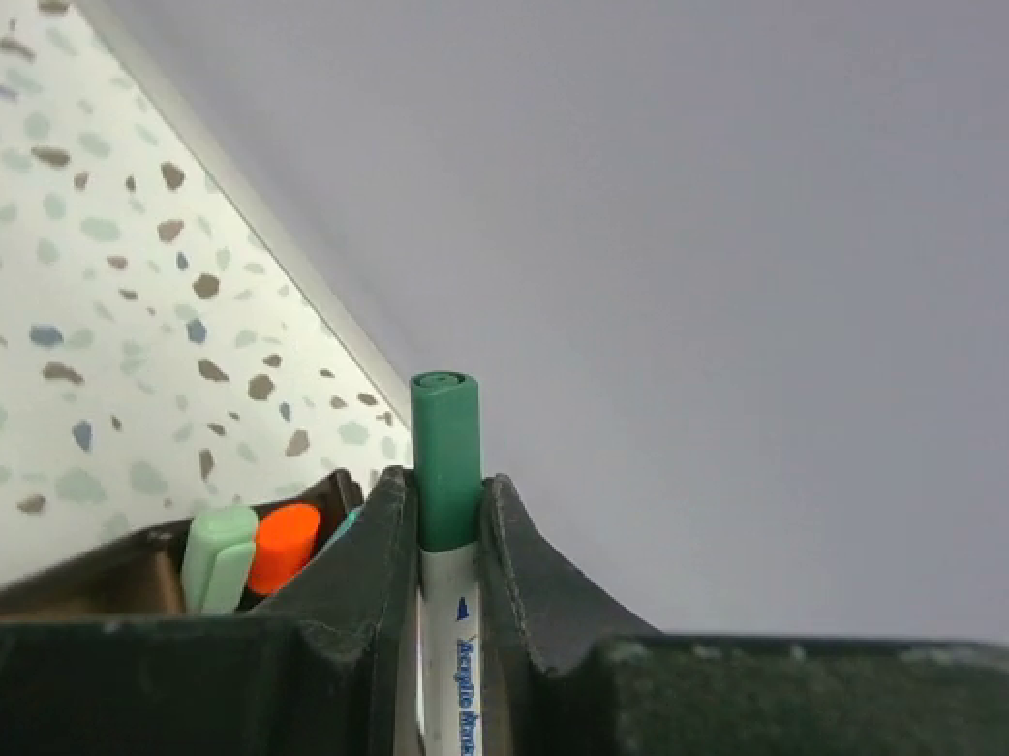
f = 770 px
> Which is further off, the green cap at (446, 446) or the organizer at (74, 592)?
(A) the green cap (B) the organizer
B
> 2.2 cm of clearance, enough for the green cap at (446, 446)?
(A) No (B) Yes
B
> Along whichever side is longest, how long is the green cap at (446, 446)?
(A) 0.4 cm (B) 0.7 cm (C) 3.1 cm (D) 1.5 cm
C
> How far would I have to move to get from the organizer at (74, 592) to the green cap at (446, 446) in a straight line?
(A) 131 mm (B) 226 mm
B
